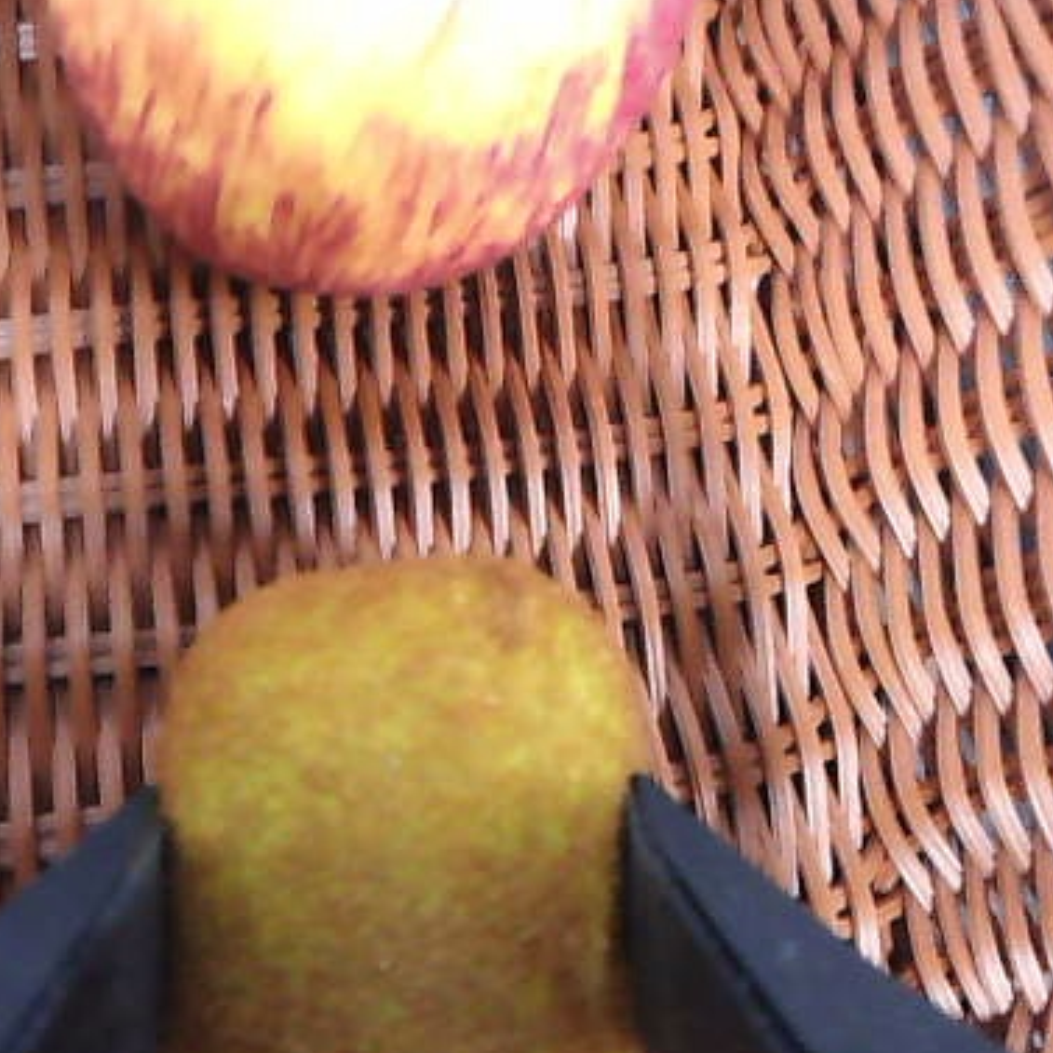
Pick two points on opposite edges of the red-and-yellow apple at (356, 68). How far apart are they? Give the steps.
True size ≈ 6.3 cm
Opposite edges: (68, 68), (668, 68)
Size in pixels = 668 − 68 = 600 px
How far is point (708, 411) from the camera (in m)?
0.18
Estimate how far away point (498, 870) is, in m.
0.11
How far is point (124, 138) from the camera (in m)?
0.14
